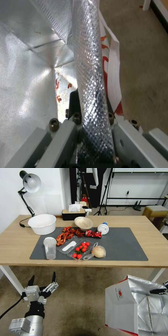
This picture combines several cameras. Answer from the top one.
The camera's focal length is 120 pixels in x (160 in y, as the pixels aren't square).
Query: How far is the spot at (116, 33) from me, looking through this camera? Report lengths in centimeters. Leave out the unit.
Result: 112.3
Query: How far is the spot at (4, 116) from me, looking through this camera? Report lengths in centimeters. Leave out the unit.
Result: 20.9
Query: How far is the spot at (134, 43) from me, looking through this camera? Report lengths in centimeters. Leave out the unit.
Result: 105.4
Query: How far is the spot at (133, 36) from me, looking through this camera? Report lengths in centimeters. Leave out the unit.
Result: 108.7
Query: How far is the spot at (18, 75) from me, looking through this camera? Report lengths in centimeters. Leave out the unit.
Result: 24.0
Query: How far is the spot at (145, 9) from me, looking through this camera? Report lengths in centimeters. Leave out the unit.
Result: 118.9
